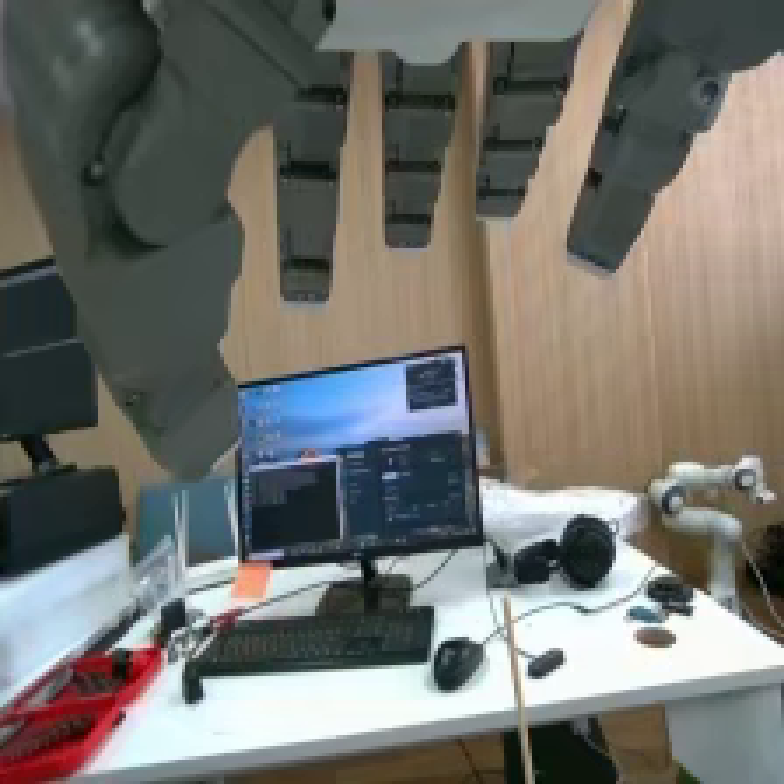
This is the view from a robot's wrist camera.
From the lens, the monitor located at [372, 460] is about 105 centimetres away.
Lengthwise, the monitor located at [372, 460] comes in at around 53 centimetres.
